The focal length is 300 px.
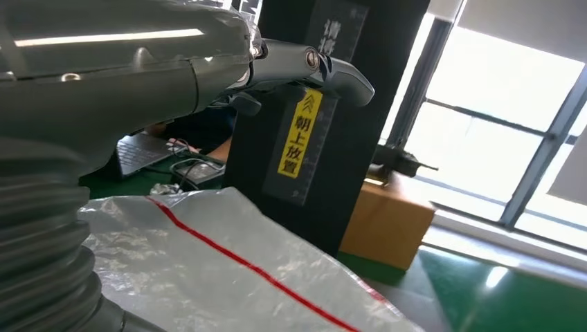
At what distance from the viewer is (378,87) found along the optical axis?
29.8 cm

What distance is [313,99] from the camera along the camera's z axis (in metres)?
0.31
